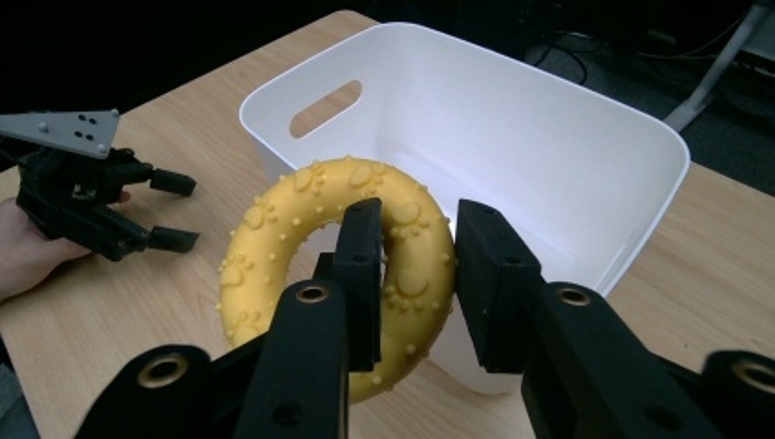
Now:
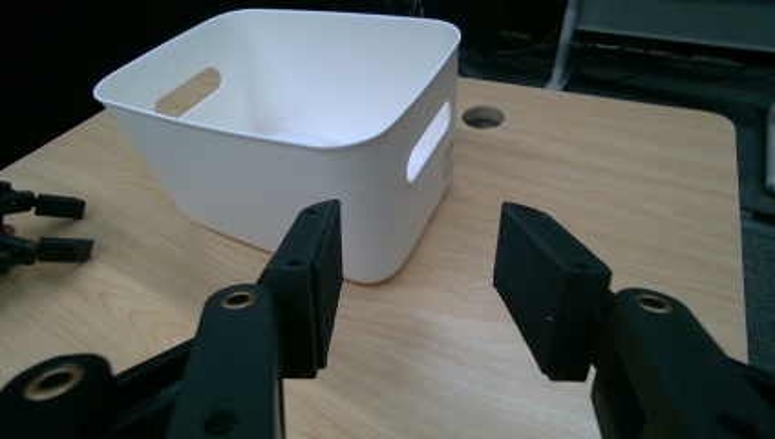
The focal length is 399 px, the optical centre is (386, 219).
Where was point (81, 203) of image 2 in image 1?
[192, 183]
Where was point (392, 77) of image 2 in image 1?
[558, 151]
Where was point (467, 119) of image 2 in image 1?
hidden
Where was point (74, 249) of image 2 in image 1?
[180, 242]
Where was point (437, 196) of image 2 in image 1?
hidden
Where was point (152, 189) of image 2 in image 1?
[260, 181]
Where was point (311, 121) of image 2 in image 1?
[440, 153]
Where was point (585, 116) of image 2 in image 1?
[768, 231]
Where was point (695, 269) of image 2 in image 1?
out of view
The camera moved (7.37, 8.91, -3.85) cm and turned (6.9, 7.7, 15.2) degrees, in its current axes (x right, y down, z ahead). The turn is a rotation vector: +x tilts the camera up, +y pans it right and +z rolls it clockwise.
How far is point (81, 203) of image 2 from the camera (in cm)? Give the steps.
In image 1: (192, 183)
Lens distortion: small
Without the rotation = (192, 183) rotated by (-6.9, -7.7, -15.2) degrees = (124, 294)
Shift in y = 294 - 203 = 91 px
Pixels from centre = 294 - 219 = 75 px
Depth = (focal length * move down - pixels from centre * move ahead) / shift = (399 * 8.91 - 75 * (-3.85)) / 91 = (3555.09 - (-288.75)) / 91 = 3843.84 / 91 = 42.2 cm
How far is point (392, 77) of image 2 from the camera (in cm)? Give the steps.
In image 1: (558, 151)
Lens distortion: small
Without the rotation = (558, 151) rotated by (-6.9, -7.7, -15.2) degrees = (480, 168)
Shift in y = 168 - 77 = 91 px
Pixels from centre = 168 - 219 = -51 px
Depth = (focal length * move down - pixels from centre * move ahead) / shift = (399 * 8.91 - (-51) * (-3.85)) / 91 = (3555.09 - 196.35) / 91 = 3358.74 / 91 = 36.9 cm
